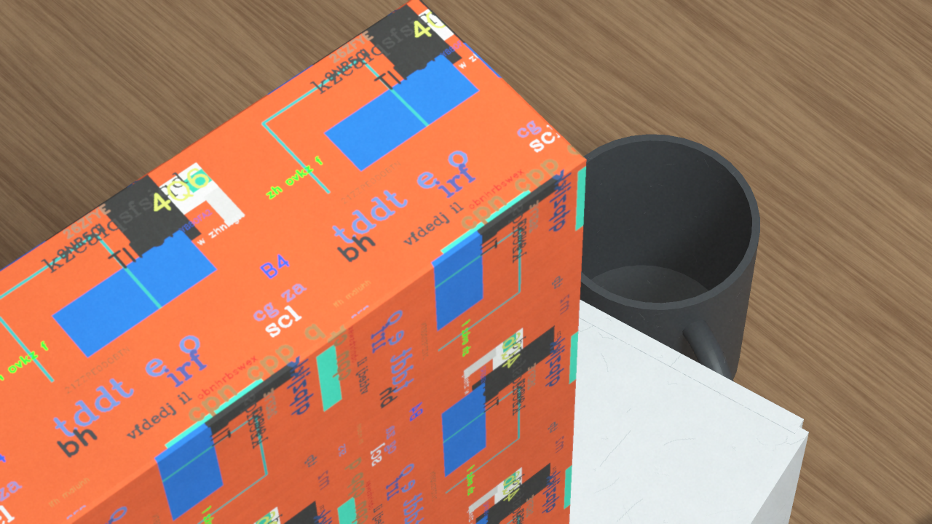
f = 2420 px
Question: What distance separates the surface at (662, 268) from the surface at (16, 5)? Reply in plain English.
Answer: roughly 31.6 cm

Question: What distance separates the surface at (688, 48) from the surface at (665, 150)? Reply in plain English.
Answer: roughly 14.6 cm

Question: What distance separates the surface at (753, 503) from the surface at (322, 338)? Reply in plain English.
Answer: roughly 32.7 cm

Question: Camera-to-surface at (322, 338) range? Reply in plain English.
Answer: 45.6 cm, roughly.

Question: How far does the camera sit from the surface at (753, 503)? Reply in plain English.
Answer: That's 75.6 cm.

Question: The surface at (171, 472) or the surface at (16, 5): which one is farther away from the camera? Reply in plain English.
Answer: The surface at (16, 5) is more distant.

